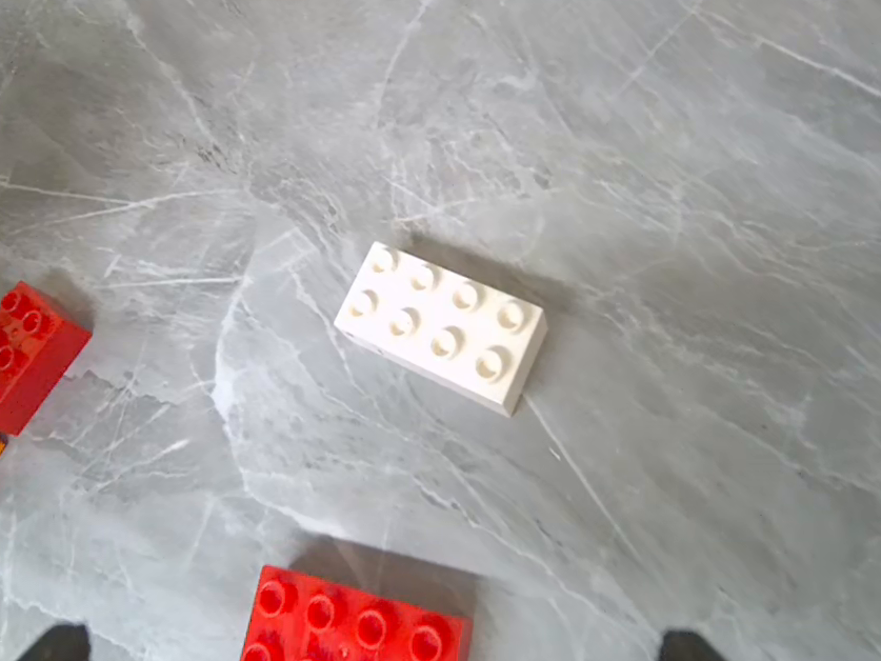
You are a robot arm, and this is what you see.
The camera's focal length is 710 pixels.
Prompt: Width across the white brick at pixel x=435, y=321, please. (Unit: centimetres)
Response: I'd say 3.3cm.

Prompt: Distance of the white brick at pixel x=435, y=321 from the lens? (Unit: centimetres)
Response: It's roughly 23.3cm from the lens.

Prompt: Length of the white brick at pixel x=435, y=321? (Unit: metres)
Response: I make the white brick at pixel x=435, y=321 about 0.065m.

